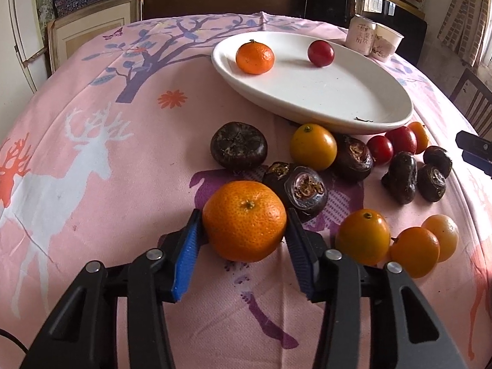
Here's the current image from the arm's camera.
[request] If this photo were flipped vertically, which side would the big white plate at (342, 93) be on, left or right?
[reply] right
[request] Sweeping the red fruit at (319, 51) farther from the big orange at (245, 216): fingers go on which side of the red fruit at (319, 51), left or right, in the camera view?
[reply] left
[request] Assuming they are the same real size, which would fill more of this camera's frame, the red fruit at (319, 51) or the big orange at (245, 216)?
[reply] the big orange
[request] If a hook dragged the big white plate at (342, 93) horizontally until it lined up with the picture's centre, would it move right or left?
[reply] left
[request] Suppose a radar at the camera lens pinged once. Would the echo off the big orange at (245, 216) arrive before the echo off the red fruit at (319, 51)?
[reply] yes
